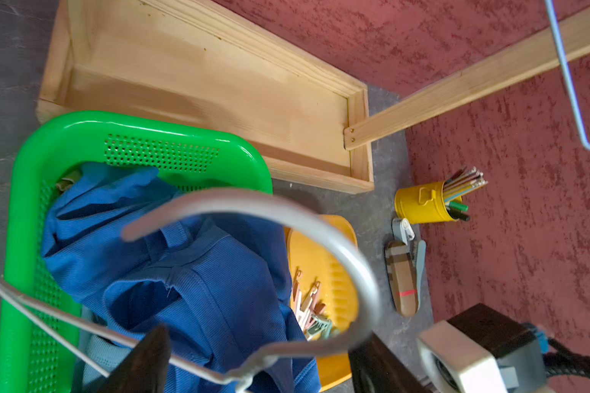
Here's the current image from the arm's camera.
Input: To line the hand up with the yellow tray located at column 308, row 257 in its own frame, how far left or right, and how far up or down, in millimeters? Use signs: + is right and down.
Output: 95, 242
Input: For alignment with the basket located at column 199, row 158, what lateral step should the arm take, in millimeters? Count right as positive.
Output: -82
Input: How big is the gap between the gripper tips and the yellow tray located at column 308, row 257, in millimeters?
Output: 414
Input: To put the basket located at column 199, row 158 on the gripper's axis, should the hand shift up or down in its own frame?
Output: down
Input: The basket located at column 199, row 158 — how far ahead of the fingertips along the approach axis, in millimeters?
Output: 271
